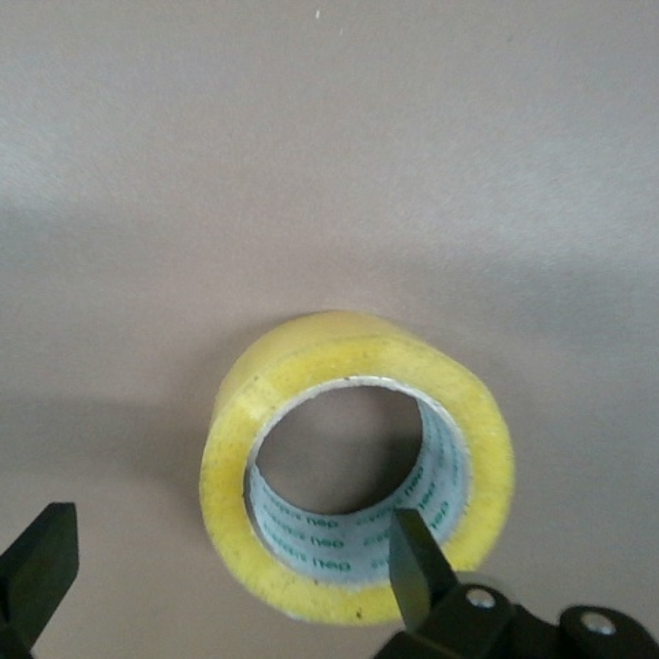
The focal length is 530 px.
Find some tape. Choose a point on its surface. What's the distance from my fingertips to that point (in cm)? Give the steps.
Where the fingertips would meet: at (234, 536), depth ~ 16.4 cm
Tape: at (316, 566), depth ~ 20.2 cm
Ahead = object depth - fingertip depth = 20.2 - 16.4 = 3.8 cm
Right of the fingertips ~ 2.9 cm
Down from the fingertips ~ 2.6 cm
Straight-line distance = sqrt(ahead**2 + right**2 + down**2) = sqrt(3.8**2 + 2.9**2 + 2.6**2) = 5.4 cm
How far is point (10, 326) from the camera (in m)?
0.218
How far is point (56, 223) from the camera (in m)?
0.211
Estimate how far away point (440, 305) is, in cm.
22.1
